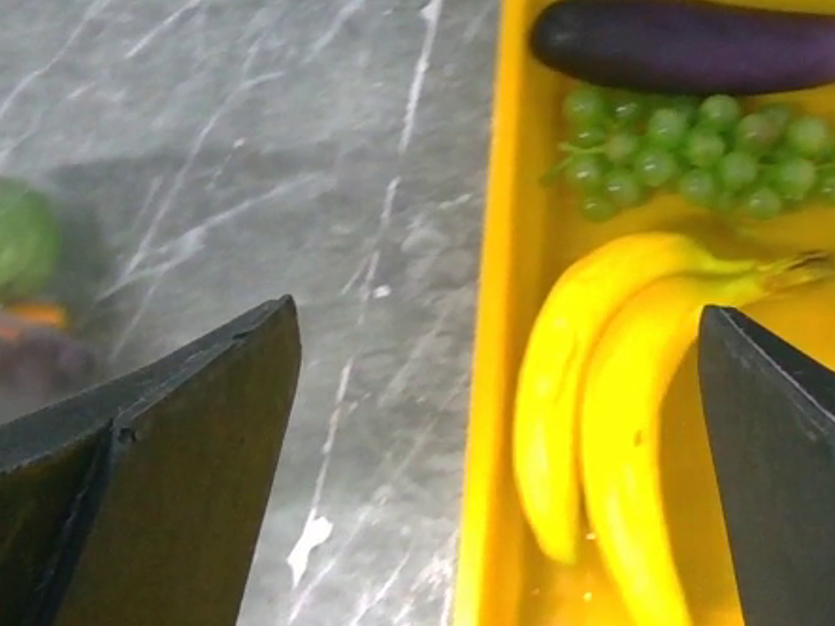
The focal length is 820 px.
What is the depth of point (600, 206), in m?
0.40
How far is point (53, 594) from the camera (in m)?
0.07
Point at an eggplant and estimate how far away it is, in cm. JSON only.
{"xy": [653, 44], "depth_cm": 37.2}
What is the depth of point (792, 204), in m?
0.40
